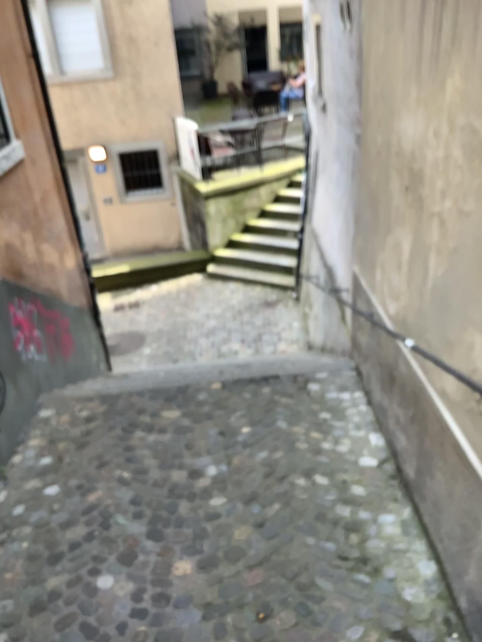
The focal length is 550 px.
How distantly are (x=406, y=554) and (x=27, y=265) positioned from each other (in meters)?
3.29

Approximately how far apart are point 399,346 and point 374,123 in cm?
126

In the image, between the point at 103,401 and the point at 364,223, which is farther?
the point at 103,401

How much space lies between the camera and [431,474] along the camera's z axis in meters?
2.44

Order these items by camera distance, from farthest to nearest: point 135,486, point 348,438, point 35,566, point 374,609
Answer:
point 348,438 → point 135,486 → point 35,566 → point 374,609

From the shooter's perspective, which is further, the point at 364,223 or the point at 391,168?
the point at 364,223

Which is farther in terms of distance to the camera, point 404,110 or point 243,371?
point 243,371

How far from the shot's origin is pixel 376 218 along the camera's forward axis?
10.5 ft

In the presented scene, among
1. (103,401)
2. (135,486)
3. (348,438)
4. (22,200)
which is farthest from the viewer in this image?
(22,200)

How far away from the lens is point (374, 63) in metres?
2.95

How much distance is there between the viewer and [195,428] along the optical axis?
11.8 feet

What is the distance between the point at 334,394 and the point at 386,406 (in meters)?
0.58

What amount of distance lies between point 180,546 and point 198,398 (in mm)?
1293

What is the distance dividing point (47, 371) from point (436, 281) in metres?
3.34

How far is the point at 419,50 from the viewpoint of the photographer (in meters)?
2.24

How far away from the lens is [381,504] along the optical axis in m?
2.87

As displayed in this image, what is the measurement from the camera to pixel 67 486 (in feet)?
10.5

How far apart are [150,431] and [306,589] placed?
153 centimetres

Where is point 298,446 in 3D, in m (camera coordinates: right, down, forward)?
(0.36, 0.81, 3.35)

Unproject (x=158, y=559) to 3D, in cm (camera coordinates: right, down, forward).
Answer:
(-40, 121, 269)

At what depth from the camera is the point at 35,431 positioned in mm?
3717

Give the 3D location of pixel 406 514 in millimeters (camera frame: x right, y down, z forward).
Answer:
(851, 1023, 2789)

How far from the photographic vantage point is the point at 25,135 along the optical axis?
4531 mm
